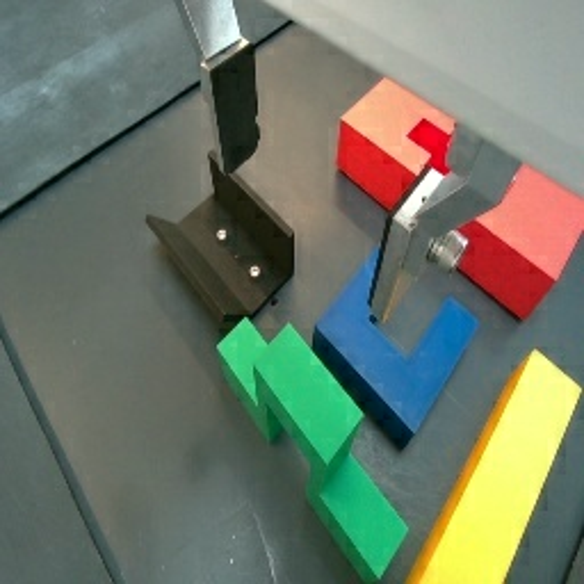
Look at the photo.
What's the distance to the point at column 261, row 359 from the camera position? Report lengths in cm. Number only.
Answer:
20.9
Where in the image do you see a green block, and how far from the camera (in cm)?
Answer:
column 309, row 423, 19.3 cm
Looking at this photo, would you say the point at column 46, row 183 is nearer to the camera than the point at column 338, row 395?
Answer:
no
